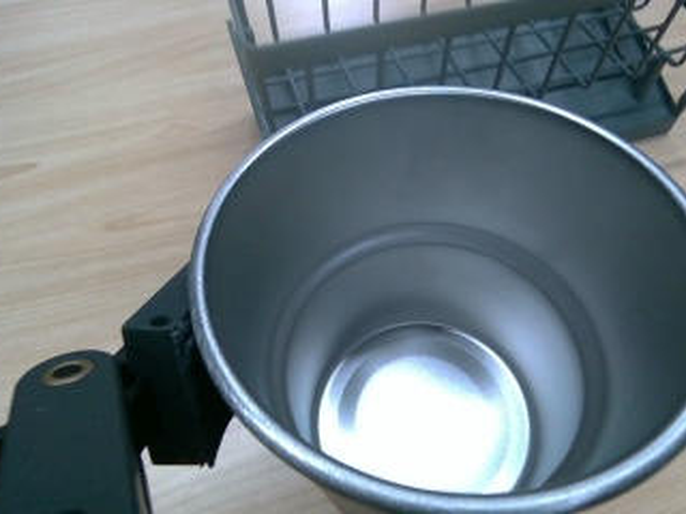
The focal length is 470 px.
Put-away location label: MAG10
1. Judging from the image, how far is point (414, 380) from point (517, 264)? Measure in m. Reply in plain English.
~0.04 metres
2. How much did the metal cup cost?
Can't tell from the photo
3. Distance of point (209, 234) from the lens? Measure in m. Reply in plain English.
Approximately 0.08 metres.
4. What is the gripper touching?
The rim of a metal cup
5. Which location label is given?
MAG10
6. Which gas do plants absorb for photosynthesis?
Carbon dioxide
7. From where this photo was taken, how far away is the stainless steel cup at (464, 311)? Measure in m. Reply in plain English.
The stainless steel cup at (464, 311) sits about 0.13 metres away.
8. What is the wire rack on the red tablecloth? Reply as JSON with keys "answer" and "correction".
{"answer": null, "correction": "There is no red tablecloth; the wire rack is on a light wood-grain surface."}
